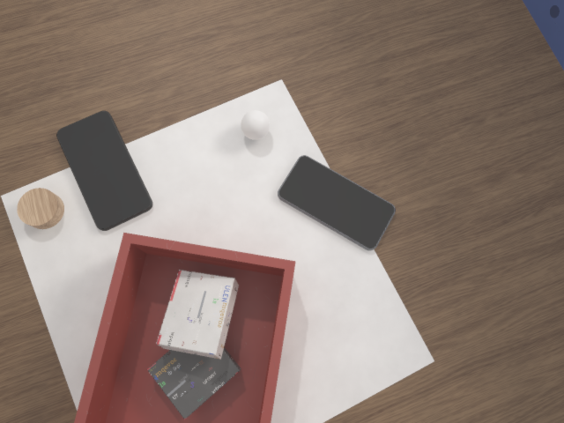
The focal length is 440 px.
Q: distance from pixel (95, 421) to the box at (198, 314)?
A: The Euclidean distance from pixel (95, 421) to the box at (198, 314) measures 159mm.
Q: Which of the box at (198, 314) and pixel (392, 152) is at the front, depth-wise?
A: Of the box at (198, 314) and pixel (392, 152), the lower depth value goes to the box at (198, 314).
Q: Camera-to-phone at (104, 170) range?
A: The phone at (104, 170) sits 597mm from the camera.
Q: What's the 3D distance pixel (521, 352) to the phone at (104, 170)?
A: As the crow flies, pixel (521, 352) to the phone at (104, 170) is 593mm.
